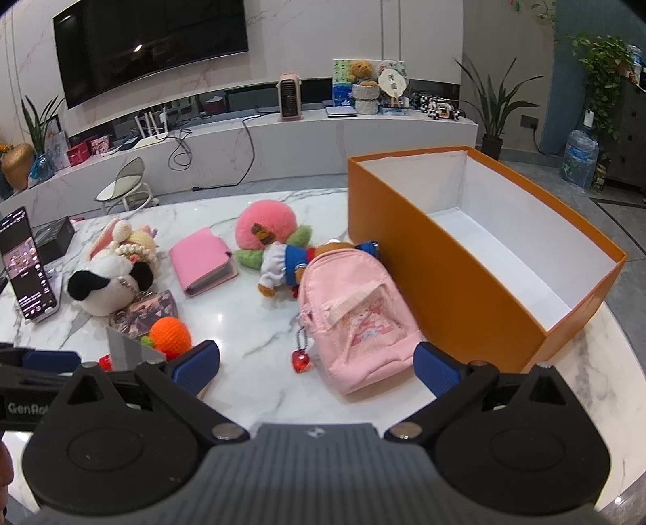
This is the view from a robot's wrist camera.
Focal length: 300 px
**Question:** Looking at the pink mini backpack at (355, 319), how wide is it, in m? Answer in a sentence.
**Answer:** To fit around the pink mini backpack at (355, 319), the fingers should spread 0.087 metres.

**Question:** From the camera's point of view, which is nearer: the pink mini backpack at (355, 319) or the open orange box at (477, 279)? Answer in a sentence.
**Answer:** In the depth comparison of the pink mini backpack at (355, 319) and the open orange box at (477, 279), the closer one is the open orange box.

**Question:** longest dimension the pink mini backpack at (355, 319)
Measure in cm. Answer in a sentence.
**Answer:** At its longest, the pink mini backpack at (355, 319) measures roughly 12.4 centimetres.

